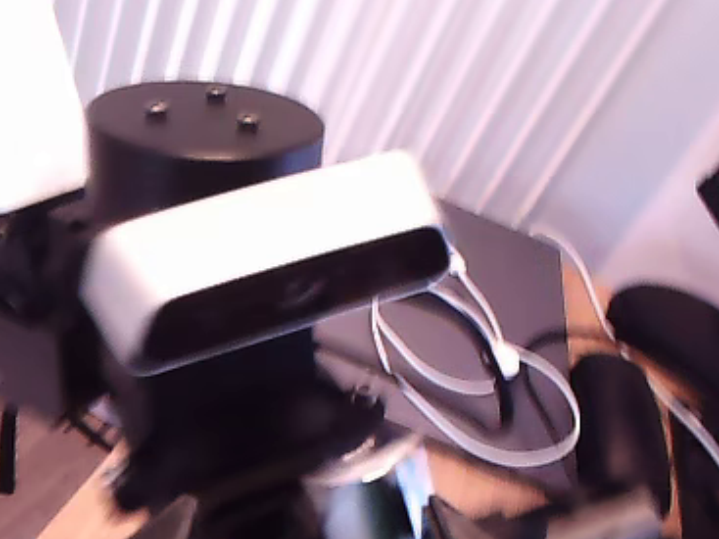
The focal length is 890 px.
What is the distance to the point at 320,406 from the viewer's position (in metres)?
0.227

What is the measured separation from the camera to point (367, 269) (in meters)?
0.177

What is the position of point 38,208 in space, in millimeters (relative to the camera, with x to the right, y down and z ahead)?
(-98, -19, 268)

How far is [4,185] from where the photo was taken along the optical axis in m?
0.259

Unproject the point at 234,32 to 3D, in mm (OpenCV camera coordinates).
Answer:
(-143, -268, 1025)

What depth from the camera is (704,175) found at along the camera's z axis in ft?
3.153

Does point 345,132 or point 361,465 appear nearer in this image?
point 361,465

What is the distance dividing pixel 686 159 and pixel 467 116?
0.751 feet

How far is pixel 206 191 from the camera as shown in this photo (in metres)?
0.180

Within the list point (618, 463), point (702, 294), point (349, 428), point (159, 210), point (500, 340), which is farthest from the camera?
point (702, 294)

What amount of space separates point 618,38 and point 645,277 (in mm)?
278

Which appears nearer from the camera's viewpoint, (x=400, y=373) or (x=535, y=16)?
(x=400, y=373)

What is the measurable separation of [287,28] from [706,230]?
50.5 cm

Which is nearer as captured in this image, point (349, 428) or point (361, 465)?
point (361, 465)

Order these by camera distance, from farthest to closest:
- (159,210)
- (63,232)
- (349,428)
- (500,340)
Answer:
(500,340) > (63,232) > (349,428) > (159,210)

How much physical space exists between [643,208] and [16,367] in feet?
2.799

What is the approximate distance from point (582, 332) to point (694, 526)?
0.227 metres

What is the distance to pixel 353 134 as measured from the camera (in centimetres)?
104.5

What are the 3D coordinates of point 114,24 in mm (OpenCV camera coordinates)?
(-289, -289, 1059)

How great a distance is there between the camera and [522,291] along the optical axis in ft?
2.836

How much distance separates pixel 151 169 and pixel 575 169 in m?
0.871

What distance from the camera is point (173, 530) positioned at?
4.48 inches

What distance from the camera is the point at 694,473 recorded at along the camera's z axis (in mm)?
720
